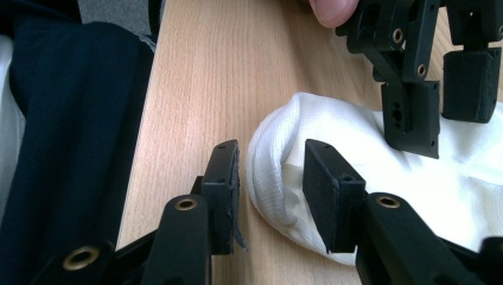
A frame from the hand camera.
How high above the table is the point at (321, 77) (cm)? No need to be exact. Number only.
0
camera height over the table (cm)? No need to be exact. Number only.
12
